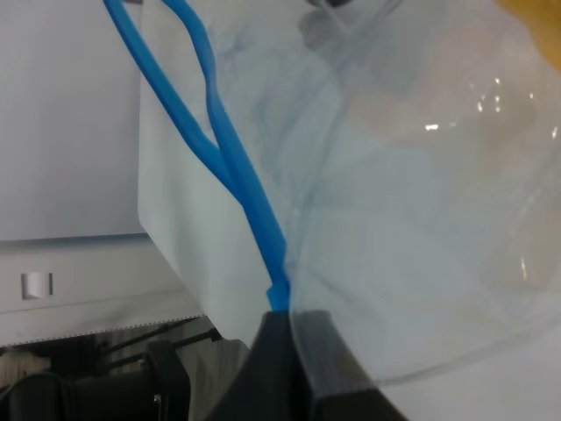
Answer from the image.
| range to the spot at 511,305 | 27 cm |
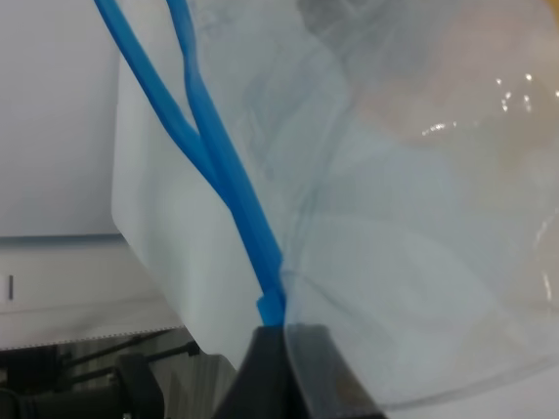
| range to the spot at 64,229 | 96 cm |
